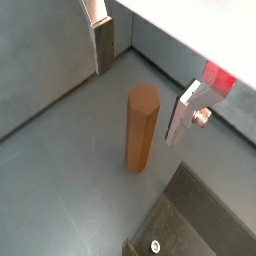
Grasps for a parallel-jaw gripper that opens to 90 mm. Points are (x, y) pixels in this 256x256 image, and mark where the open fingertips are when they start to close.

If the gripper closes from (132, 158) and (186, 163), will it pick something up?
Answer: No

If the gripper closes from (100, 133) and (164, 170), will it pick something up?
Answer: No

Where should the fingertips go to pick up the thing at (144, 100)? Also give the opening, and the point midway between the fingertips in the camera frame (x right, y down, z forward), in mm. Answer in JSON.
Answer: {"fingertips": [[117, 117], [164, 128]], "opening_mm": 53, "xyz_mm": [18, -5, 175]}

